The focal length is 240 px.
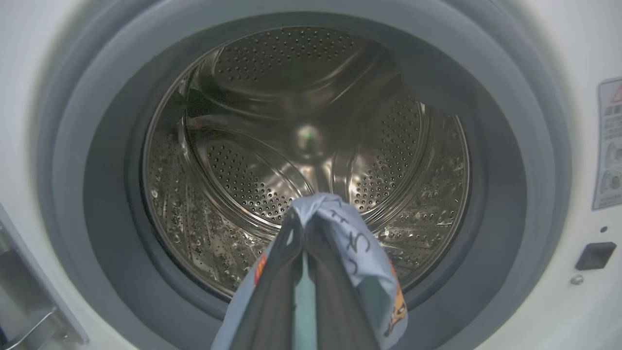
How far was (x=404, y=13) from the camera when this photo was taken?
85mm

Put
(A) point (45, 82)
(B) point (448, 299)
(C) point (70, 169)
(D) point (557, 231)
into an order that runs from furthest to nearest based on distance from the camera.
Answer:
(B) point (448, 299), (D) point (557, 231), (C) point (70, 169), (A) point (45, 82)

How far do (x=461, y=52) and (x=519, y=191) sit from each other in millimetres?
87

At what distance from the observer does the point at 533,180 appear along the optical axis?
12.0cm

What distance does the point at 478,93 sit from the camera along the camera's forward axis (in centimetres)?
10.8

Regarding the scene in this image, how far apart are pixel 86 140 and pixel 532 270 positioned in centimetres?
26.4

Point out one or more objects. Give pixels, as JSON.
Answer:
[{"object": "drum", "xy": [311, 146]}]

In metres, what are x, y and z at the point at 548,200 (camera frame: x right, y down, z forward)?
(0.132, 0.017, 0.126)

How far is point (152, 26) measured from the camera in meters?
0.086

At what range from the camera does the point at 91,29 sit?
8.1cm

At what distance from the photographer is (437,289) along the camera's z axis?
0.201 meters

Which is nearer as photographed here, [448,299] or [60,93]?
[60,93]

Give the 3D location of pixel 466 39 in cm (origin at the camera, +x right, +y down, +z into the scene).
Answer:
(6.0, -5.0, 8.9)

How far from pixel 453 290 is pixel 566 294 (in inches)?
2.95

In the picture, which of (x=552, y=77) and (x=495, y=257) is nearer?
(x=552, y=77)

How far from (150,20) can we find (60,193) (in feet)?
0.330

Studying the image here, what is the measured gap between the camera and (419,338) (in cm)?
19.7

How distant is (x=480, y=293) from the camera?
0.163 meters
